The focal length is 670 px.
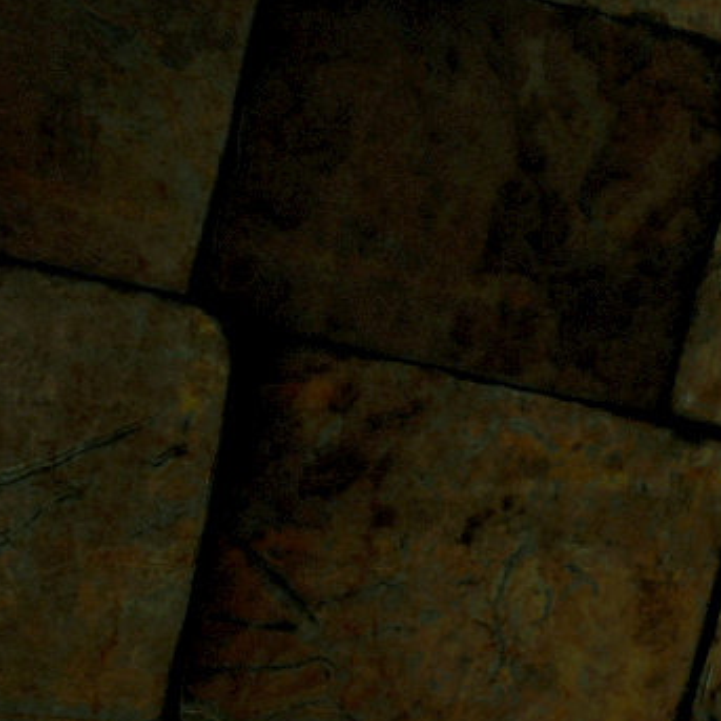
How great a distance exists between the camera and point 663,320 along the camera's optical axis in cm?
124

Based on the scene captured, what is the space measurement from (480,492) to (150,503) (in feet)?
1.85

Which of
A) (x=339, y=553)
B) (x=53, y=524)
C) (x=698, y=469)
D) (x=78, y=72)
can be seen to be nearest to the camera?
(x=78, y=72)

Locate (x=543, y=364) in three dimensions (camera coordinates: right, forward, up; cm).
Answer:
(33, 122, 0)

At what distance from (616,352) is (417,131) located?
21.6 inches

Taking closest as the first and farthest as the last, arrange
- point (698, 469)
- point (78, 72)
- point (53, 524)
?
point (78, 72)
point (53, 524)
point (698, 469)

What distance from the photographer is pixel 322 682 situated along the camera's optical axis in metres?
1.28

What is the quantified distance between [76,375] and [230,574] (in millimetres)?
419

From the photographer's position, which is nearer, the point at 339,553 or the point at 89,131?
the point at 89,131

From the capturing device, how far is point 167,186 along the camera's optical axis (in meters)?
1.02

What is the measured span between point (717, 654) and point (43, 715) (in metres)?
1.24

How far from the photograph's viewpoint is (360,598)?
4.13 ft

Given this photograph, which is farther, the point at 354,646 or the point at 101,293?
the point at 354,646

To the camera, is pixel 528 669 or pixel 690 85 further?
pixel 528 669

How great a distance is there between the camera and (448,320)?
1163 millimetres

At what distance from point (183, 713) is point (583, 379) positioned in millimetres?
888

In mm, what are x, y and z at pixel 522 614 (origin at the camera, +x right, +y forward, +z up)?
(300, 1333, -454)

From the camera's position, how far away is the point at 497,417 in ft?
4.02

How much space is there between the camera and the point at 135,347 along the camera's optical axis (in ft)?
3.52

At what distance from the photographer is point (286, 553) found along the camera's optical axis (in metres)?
1.21

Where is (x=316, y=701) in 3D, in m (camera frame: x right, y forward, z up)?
(-0.08, 1.29, -0.58)

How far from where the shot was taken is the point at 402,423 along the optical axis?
119 cm

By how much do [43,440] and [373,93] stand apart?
0.75 meters
